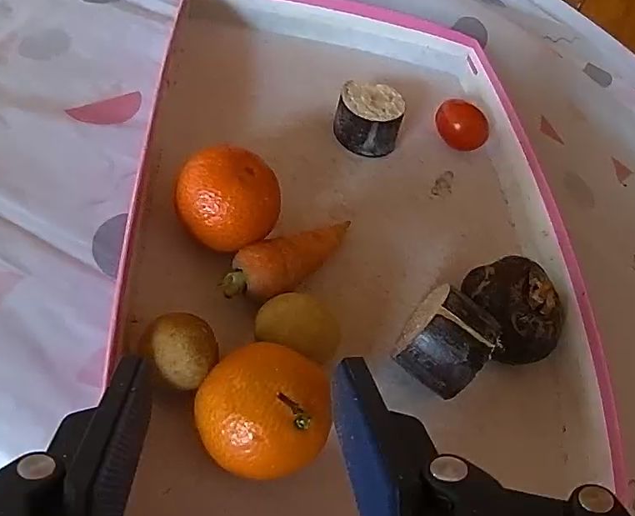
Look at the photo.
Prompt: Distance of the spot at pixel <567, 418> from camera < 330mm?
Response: yes

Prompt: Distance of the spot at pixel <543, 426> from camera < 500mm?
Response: yes

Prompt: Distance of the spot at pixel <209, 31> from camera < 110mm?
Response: no

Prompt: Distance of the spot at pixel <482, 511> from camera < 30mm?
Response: no

